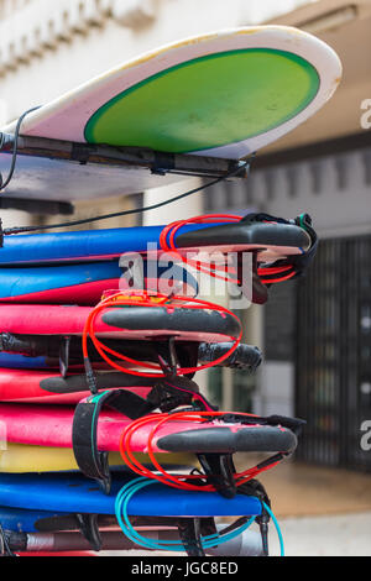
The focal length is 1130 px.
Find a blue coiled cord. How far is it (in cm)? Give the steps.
Pixel: (173, 543)
Endpoints: (115, 512), (282, 544)
Size in the image = sqrt((282 - 115)**2 + (544 - 512)**2) = 170 px
True size ~ 39.0 cm
Depth = focal length * true size / size in the image = 1130 * 39.0 / 170 = 259.2 cm
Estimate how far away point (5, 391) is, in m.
2.781
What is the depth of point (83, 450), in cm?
251.9
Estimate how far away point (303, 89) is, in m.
2.571
